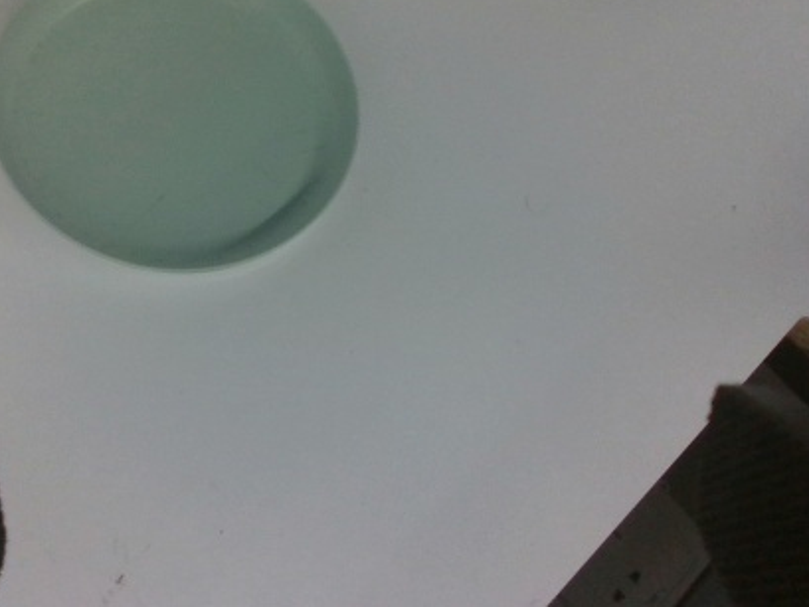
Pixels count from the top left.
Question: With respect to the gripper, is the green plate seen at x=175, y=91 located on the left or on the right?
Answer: left

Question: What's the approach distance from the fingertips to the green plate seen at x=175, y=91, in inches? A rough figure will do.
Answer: 15 inches or so.

